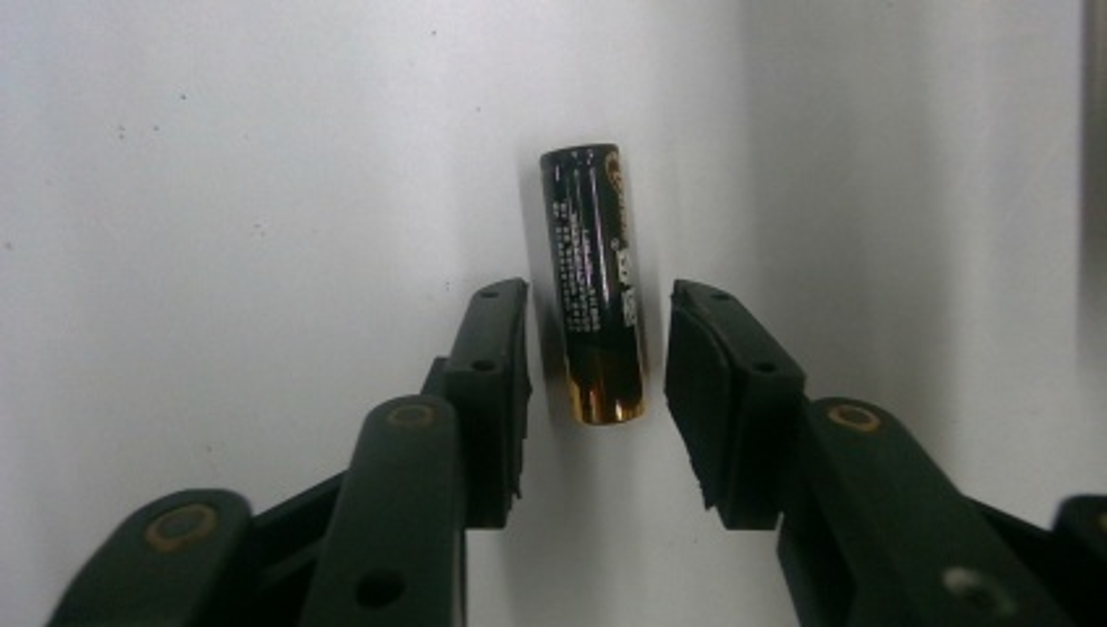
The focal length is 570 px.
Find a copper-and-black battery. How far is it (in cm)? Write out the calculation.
Pixel: (583, 173)
Edge pixels: (578, 146), (611, 421)
Span in pixels = √((611 - 578)² + (421 - 146)²) = 277 px
Actual span ≈ 4.8 cm
Distance from the camera = focal length · actual span / span in pixels = 570 · 4.8 / 277 = 9.9 cm
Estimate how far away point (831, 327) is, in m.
0.116
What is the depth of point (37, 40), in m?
0.100
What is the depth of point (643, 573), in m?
0.123
